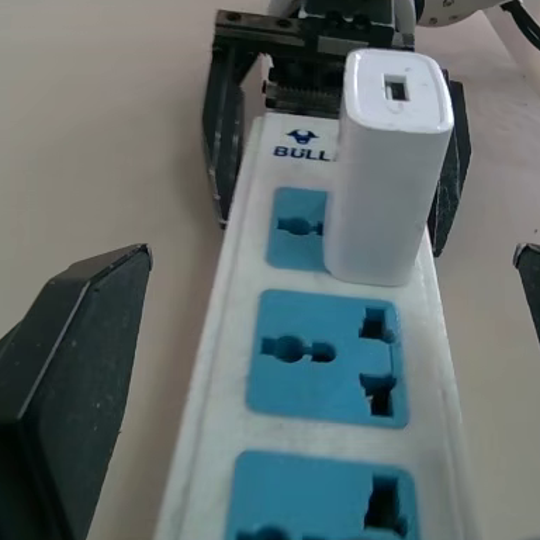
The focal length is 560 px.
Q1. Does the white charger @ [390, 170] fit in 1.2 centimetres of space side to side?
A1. Nope.

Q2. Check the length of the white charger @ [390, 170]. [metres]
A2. About 0.060 metres.

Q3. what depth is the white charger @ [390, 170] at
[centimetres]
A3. About 12.5 centimetres.

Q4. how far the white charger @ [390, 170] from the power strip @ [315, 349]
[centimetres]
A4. About 4.4 centimetres.

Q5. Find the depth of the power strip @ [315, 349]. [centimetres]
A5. About 12.9 centimetres.

